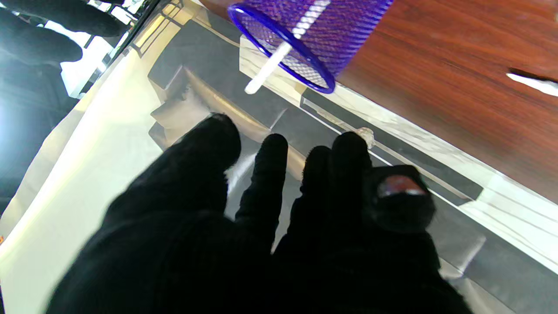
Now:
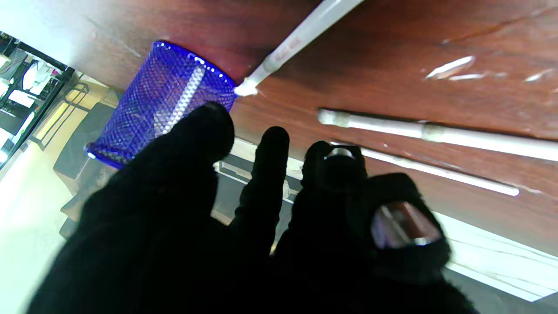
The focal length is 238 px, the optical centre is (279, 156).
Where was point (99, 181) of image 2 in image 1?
[184, 95]
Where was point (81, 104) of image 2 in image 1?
[176, 18]
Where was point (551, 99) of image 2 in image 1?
out of view
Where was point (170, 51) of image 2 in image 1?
out of view
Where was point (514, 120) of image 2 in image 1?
out of view
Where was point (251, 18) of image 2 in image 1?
out of view
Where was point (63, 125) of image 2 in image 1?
[158, 36]
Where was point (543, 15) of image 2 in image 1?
out of view
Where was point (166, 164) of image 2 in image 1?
on the gripper
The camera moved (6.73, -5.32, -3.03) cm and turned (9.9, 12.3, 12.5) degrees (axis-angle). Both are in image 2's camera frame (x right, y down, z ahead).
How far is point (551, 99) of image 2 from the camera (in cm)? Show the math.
Same point in image 1: out of view, so can't triangulate
Depth ≈ 8.1 cm
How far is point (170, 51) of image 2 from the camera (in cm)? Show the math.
Same point in image 1: out of view, so can't triangulate
Depth ≈ 17.9 cm
